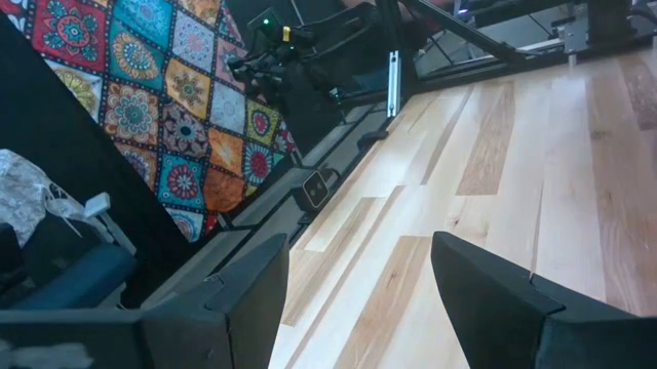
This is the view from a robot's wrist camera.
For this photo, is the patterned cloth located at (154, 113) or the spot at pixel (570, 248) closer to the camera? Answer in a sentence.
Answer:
Between the patterned cloth located at (154, 113) and the spot at pixel (570, 248), the one that comes first in depth is the spot at pixel (570, 248).
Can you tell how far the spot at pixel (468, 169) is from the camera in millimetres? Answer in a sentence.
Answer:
The distance between the lens and the spot at pixel (468, 169) is 439 mm.
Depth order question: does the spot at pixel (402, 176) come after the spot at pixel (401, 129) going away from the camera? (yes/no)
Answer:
no
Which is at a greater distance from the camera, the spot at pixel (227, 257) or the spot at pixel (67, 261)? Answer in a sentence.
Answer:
Of the spot at pixel (227, 257) and the spot at pixel (67, 261), the camera is farther from the spot at pixel (227, 257).
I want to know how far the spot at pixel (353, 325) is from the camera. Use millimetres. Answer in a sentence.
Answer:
The spot at pixel (353, 325) has a depth from the camera of 299 mm.
